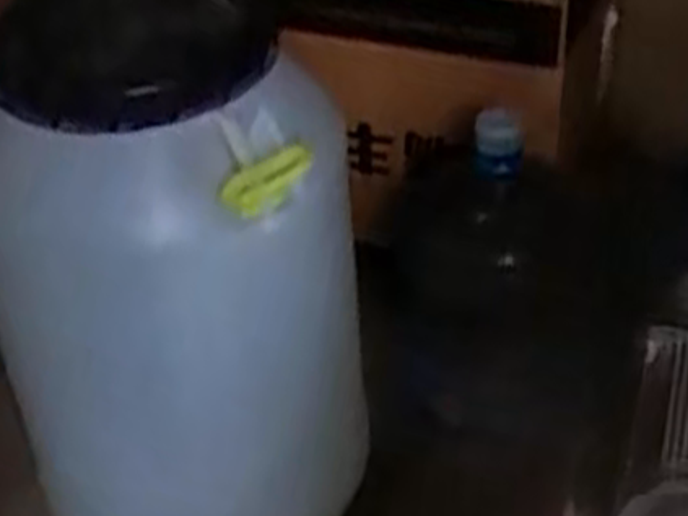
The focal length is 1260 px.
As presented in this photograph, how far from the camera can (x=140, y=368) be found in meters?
1.413

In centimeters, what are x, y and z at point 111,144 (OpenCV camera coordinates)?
(-21.9, -10.8, 120.1)

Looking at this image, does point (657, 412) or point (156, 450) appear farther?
point (156, 450)

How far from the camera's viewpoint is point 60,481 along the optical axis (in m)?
1.538

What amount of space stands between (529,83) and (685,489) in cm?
118.2

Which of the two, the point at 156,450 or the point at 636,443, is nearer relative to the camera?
the point at 636,443

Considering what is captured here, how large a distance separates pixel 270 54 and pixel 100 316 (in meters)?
0.336

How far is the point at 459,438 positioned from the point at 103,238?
1.808 feet

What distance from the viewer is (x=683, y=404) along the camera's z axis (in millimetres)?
665

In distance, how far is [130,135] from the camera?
3.881 ft

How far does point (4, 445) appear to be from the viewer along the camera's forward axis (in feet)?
5.639

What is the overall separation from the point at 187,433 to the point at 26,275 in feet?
0.848

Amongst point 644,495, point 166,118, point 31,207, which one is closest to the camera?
point 644,495

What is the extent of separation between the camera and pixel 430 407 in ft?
5.246

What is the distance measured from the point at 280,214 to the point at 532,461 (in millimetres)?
511

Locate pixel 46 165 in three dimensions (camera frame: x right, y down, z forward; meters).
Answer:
(-0.294, -0.092, 1.264)

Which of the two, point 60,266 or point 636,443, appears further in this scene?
point 60,266

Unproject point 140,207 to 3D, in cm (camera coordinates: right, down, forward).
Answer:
(-20.2, -5.0, 126.7)

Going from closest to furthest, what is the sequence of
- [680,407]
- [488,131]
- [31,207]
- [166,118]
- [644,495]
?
[644,495] → [680,407] → [166,118] → [31,207] → [488,131]

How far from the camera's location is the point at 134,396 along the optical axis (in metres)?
1.433

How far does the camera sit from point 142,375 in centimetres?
141.8

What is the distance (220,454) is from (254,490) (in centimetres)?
6.6

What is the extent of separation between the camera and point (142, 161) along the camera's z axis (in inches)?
47.69
